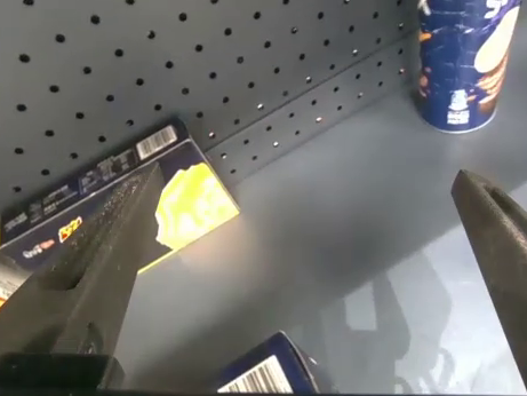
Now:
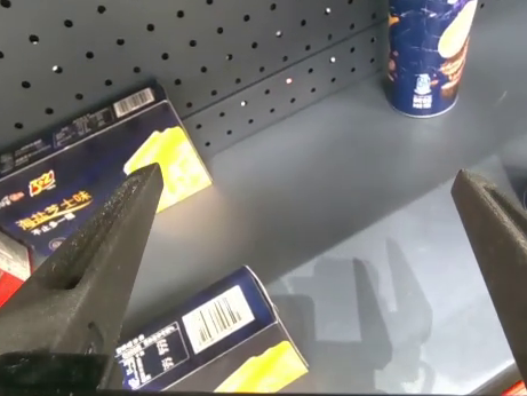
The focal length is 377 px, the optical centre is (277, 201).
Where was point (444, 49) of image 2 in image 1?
[481, 65]
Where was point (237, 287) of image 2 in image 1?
[273, 357]
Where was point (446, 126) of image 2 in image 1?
[486, 140]
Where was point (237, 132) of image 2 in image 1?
[262, 157]
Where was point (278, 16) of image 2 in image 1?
[300, 39]
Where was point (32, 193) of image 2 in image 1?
[62, 240]
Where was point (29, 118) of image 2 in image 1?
[54, 164]
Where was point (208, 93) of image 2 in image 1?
[231, 122]
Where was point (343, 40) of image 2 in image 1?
[369, 55]
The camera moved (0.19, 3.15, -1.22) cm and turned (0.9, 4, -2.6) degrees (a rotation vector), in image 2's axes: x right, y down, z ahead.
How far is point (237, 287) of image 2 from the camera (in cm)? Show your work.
In image 1: (273, 357)
Lens distortion: small
Corrected for the turn = (273, 357) rotated by (-0.9, -4, 2.6) degrees = (239, 364)
Shift in y = 364 - 287 = 77 px
Pixels from centre = 364 - 201 = 163 px
Depth = (focal length × move down - pixels from centre × move ahead) / shift = (377 × 3.15 - 163 × (-1.22)) / 77 = (1187.55 - (-198.86)) / 77 = 1386.41 / 77 = 18.0 cm
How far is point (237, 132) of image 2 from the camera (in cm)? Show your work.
In image 1: (262, 157)
Lens distortion: small
Corrected for the turn = (262, 157) rotated by (-0.9, -4, 2.6) degrees = (237, 162)
Shift in y = 162 - 132 = 30 px
Pixels from centre = 162 - 201 = -39 px
Depth = (focal length × move down - pixels from centre × move ahead) / shift = (377 × 3.15 - (-39) × (-1.22)) / 30 = (1187.55 - 47.58) / 30 = 1139.97 / 30 = 38.0 cm
